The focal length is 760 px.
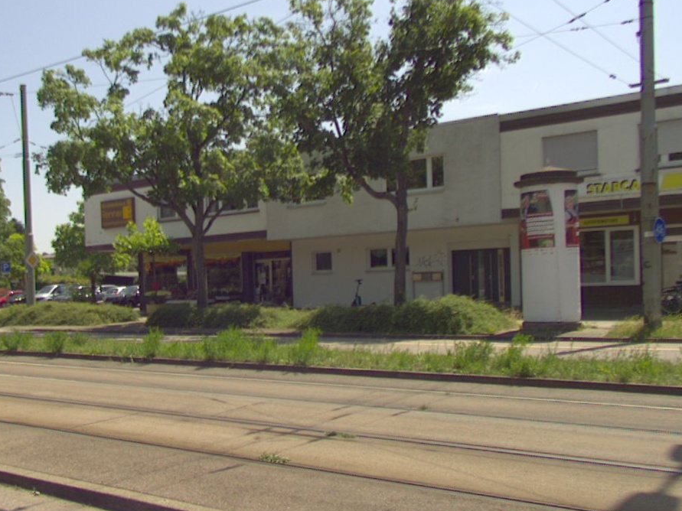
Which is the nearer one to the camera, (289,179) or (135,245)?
(289,179)

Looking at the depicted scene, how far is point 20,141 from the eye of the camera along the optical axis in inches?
1279

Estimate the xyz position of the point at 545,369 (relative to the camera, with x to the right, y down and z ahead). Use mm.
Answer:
(2641, 1500, 10897)

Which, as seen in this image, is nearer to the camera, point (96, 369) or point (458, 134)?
point (96, 369)

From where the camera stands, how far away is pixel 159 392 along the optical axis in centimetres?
1087

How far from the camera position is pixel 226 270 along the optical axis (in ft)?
145

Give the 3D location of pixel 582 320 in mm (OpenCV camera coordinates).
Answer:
(6082, 1672, 21494)

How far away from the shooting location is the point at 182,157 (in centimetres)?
2875

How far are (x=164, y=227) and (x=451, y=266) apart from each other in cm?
1387

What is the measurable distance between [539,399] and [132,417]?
16.3ft

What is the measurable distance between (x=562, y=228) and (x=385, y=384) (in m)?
11.3

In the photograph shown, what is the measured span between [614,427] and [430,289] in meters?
24.2

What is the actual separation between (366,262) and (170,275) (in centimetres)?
1306

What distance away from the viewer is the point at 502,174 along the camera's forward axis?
2901 centimetres

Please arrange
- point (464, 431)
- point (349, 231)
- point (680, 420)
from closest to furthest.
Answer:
point (464, 431) → point (680, 420) → point (349, 231)

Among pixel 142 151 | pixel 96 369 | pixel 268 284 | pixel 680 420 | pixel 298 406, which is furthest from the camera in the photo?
pixel 268 284

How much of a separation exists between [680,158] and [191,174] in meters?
18.1

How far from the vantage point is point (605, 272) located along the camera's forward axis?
114 ft

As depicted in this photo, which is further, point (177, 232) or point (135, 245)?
point (177, 232)

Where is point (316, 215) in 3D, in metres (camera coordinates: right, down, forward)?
(-1.10, -1.64, 32.57)

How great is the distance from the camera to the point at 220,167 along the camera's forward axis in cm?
2442

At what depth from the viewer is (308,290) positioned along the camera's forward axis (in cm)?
3503

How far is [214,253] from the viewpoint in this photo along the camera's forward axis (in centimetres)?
3783
